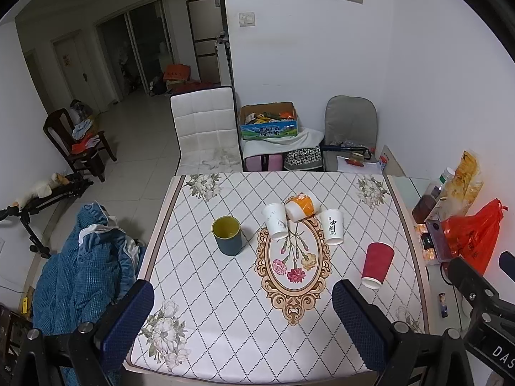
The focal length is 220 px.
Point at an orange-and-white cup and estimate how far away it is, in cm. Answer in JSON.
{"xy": [302, 205], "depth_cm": 61.7}
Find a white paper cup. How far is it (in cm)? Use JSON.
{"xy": [275, 212], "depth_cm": 61.3}
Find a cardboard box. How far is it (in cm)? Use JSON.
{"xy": [286, 127], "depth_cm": 117.5}
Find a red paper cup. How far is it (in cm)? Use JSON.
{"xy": [379, 254], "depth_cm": 48.7}
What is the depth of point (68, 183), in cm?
168.1
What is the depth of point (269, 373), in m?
0.410
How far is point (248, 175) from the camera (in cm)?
81.0
